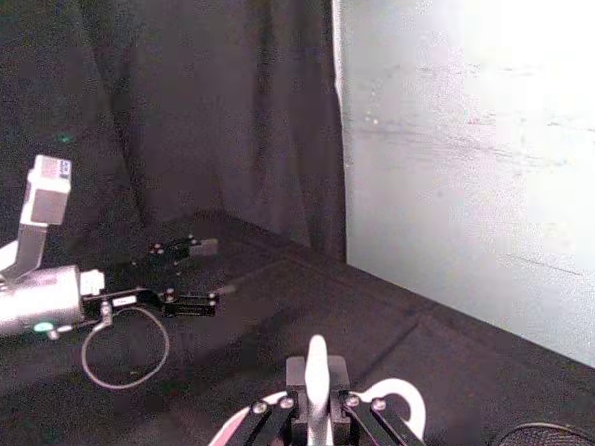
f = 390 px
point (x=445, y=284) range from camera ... 88 cm
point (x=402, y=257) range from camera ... 94 cm
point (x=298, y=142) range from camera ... 94 cm
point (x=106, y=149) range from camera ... 76 cm
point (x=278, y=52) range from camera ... 85 cm
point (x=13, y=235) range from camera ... 73 cm
